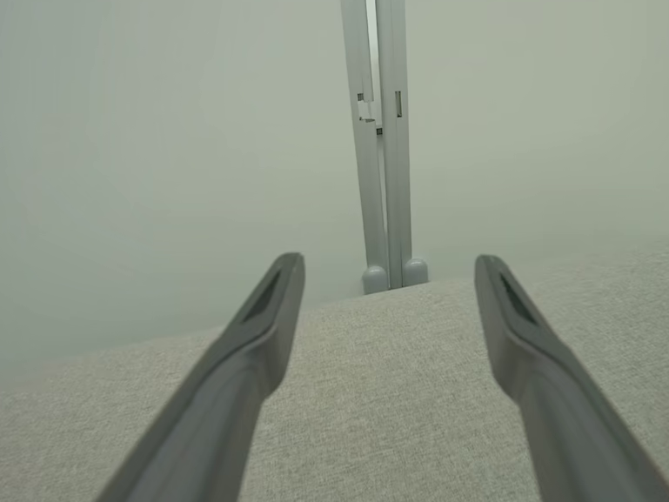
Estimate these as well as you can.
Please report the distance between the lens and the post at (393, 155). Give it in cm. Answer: It's about 61 cm away.
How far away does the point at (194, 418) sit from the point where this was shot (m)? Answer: The depth is 0.07 m.
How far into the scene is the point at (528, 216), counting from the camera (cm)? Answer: I'd estimate 68 cm.
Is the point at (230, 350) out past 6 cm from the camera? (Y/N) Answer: Y.
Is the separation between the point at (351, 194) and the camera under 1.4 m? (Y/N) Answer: Y.
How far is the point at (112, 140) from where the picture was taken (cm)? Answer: Maybe 54 cm.
